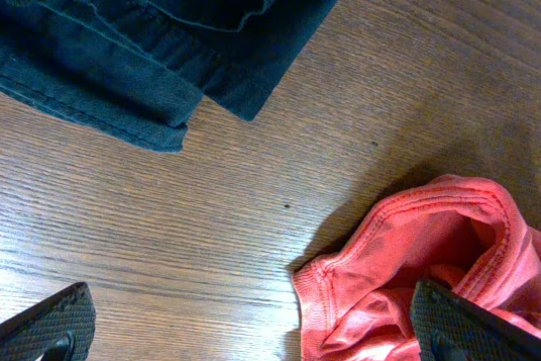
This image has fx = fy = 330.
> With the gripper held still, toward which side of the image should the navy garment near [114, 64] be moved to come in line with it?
right
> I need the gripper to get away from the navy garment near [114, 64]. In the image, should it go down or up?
down
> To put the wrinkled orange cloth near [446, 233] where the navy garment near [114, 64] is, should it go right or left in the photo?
left
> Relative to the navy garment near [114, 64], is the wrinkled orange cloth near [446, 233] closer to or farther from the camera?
farther
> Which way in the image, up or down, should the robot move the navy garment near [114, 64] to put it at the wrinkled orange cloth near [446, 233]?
down
